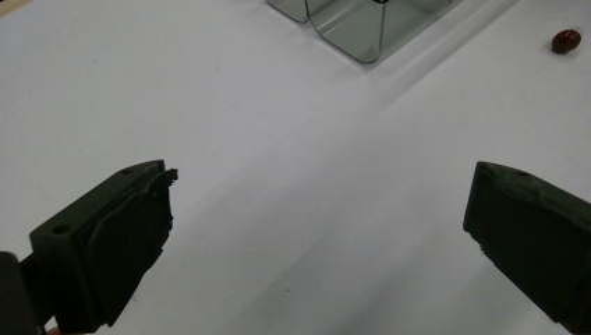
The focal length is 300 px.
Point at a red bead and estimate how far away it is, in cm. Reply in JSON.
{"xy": [568, 39], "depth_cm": 15.6}
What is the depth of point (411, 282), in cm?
12.0
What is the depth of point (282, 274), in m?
0.130
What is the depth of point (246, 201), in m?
0.150
